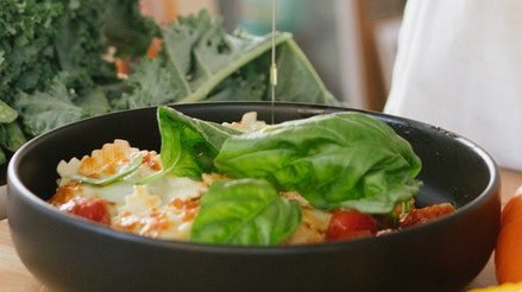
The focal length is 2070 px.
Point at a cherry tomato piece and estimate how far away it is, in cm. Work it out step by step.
Pixel: (426, 214)
Endpoints: (400, 222), (453, 205)
Span in the image = √((453 − 400)² + (222 − 205)²) = 56 px
Actual span ≈ 2.7 cm
Depth = focal length × actual span / span in the image = 2070 × 2.7 / 56 = 99.8 cm
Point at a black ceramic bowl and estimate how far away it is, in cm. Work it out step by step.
Pixel: (255, 270)
Endpoints: (12, 237), (490, 248)
Span in the image = √((490 − 12)² + (248 − 237)²) = 478 px
Actual span ≈ 21.3 cm
Depth = focal length × actual span / span in the image = 2070 × 21.3 / 478 = 92.2 cm
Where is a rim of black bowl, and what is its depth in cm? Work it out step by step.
Pixel: (252, 247)
Endpoints: (10, 190), (498, 186)
Span in the image = √((498 − 10)² + (190 − 186)²) = 488 px
Actual span ≈ 22.1 cm
Depth = focal length × actual span / span in the image = 2070 × 22.1 / 488 = 93.7 cm
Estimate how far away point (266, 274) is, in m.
0.91
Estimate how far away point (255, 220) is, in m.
0.92
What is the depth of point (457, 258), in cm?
95.2
